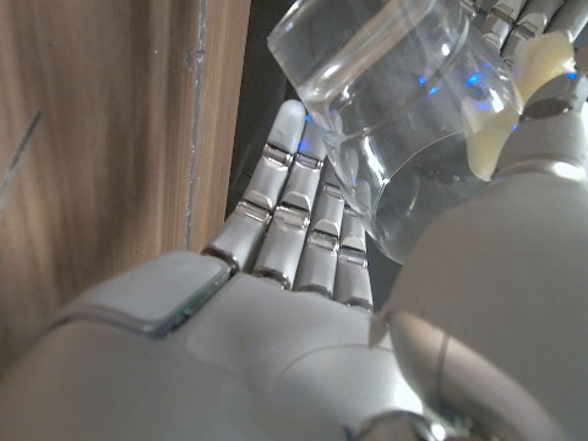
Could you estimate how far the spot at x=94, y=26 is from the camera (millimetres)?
131
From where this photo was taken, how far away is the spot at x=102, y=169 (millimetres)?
153
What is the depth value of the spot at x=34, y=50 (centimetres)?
10.6
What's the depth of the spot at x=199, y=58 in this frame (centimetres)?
26.8
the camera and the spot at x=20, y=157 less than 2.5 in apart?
no
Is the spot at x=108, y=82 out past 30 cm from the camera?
no
